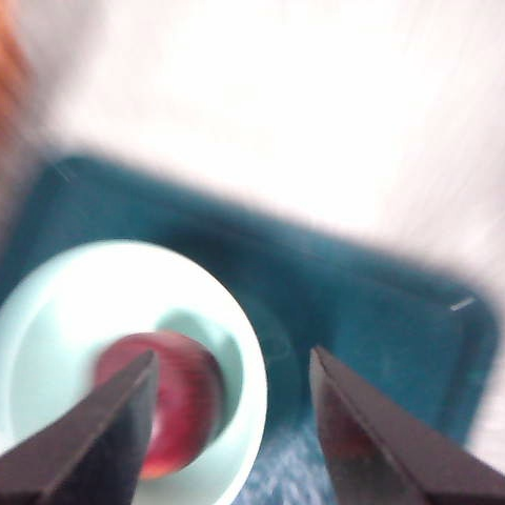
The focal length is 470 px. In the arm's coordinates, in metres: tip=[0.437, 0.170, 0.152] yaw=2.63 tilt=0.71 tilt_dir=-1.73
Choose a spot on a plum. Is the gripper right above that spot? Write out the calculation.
Plum: at (176, 395)
Spot straight below the gripper: (297, 378)
Error right in the picture ≈ -0.043 m
Error up in the picture ≈ -0.008 m
Picture right, in the arm's axes = (cos(yaw), sin(yaw)) = (cos(2.63), sin(2.63)) = (-0.872, 0.490)
Picture up, in the arm's axes = (-sin(yaw), cos(yaw)) = (-0.490, -0.872)
Move = error right * picture right + error up * picture up = -0.043 * (-0.872, 0.490) + (-0.008) * (-0.490, -0.872) = (0.041, -0.014) m
Target = tip + move = (0.437, 0.170) + (0.041, -0.014) = (0.478, 0.156) m
Length of the move = sqrt(0.041^2 + (-0.014)^2) = 0.043 m
Lined up (within 0.02 m)? 0.043 >= 0.02, so no
